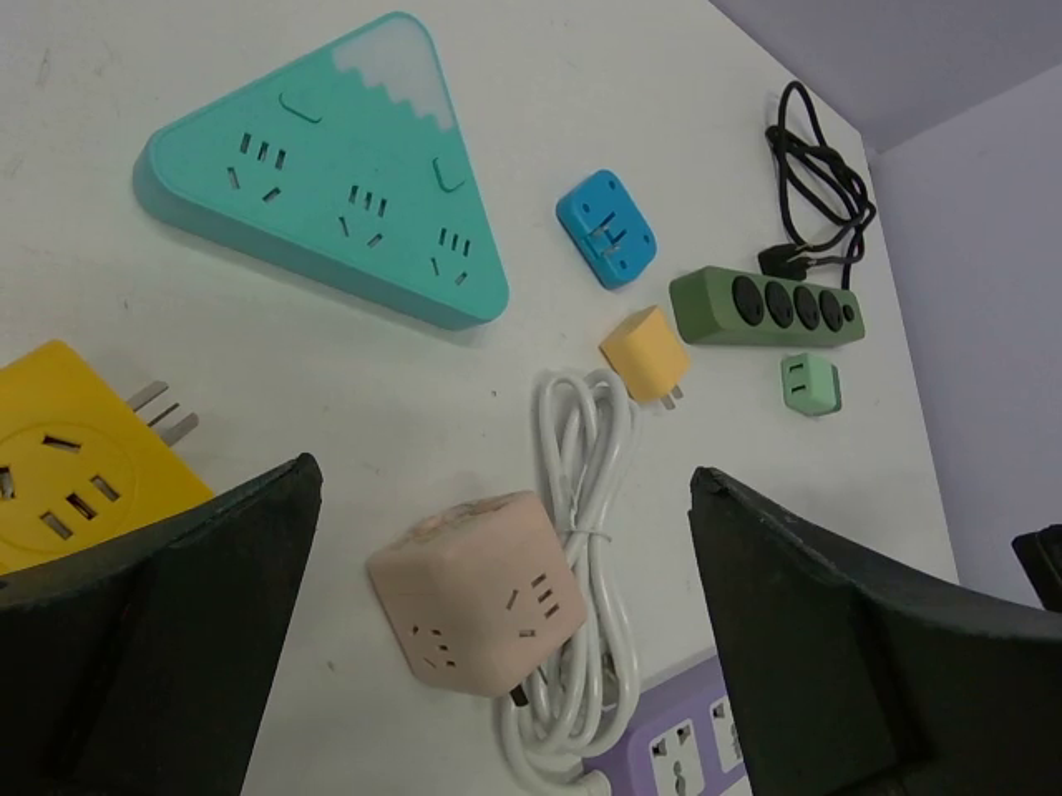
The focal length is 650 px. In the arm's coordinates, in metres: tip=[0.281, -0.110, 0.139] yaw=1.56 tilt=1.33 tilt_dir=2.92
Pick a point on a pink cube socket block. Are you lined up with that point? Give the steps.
Pink cube socket block: at (482, 589)
Spot straight below the gripper: (289, 541)
Offset right in the image ≈ 0.049 m
Offset up in the image ≈ -0.017 m
Image right, in the arm's axes = (cos(yaw), sin(yaw)) = (cos(1.56), sin(1.56)) = (0.011, 1.000)
Image up, in the arm's axes = (-sin(yaw), cos(yaw)) = (-1.000, 0.011)
Move = offset right * image right + offset up * image up = 0.049 * (0.011, 1.000) + (-0.017) * (-1.000, 0.011) = (0.018, 0.049) m
Target = tip + move = (0.281, -0.110) + (0.018, 0.049) = (0.299, -0.061) m
Length of the move = sqrt(0.018^2 + 0.049^2) = 0.052 m
Lined up (within 0.02 m)? 0.052 >= 0.02, so no
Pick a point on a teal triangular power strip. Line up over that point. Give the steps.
Teal triangular power strip: at (331, 184)
Spot straight below the gripper: (289, 541)
Offset right in the image ≈ -0.018 m, after correcting for the viewing angle (in raw pixels, the point is right of the landing spot)
Offset up in the image ≈ 0.129 m
Image right, in the arm's axes = (cos(yaw), sin(yaw)) = (cos(1.56), sin(1.56)) = (0.011, 1.000)
Image up, in the arm's axes = (-sin(yaw), cos(yaw)) = (-1.000, 0.011)
Move = offset right * image right + offset up * image up = -0.018 * (0.011, 1.000) + 0.129 * (-1.000, 0.011) = (-0.129, -0.017) m
Target = tip + move = (0.281, -0.110) + (-0.129, -0.017) = (0.152, -0.127) m
Length of the move = sqrt((-0.129)^2 + (-0.017)^2) = 0.130 m
Lined up to begin with (within 0.02 m)? 0.130 >= 0.02, so no
